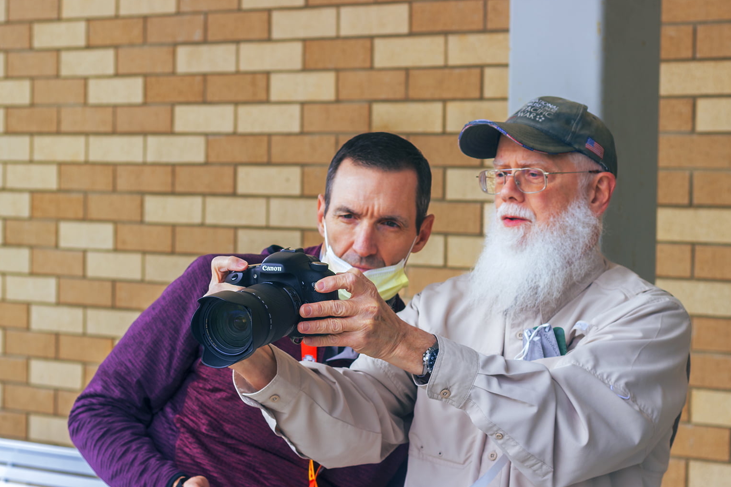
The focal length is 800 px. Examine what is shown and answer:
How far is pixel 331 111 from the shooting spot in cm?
351

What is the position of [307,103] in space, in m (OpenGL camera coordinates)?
(-0.26, 0.62, -3.55)

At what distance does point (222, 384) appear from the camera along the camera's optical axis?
5.93 feet

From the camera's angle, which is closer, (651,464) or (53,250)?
(651,464)

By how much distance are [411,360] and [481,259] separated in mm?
496

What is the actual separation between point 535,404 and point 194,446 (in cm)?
85

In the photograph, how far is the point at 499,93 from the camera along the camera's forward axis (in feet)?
10.7

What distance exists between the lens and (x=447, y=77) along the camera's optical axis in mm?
3326

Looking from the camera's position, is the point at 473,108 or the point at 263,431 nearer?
the point at 263,431

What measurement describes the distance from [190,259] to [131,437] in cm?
195

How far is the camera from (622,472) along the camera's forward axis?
4.92 feet

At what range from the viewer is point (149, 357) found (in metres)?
1.88

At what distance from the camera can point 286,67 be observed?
3.59 meters

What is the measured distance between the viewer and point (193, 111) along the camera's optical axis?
3744 mm

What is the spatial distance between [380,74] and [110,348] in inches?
73.6

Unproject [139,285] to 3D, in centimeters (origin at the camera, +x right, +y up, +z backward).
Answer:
(-108, -20, -384)

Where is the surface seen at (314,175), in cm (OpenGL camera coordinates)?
(-22, 30, -352)

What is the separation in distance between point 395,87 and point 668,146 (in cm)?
114

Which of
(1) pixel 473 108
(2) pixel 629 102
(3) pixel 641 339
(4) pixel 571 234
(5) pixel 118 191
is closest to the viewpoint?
(3) pixel 641 339

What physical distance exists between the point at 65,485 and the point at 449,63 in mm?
2194

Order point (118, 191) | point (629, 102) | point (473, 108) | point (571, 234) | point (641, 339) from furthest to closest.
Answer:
point (118, 191) → point (473, 108) → point (629, 102) → point (571, 234) → point (641, 339)

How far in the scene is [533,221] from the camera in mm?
1728

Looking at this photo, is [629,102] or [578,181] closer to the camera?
[578,181]
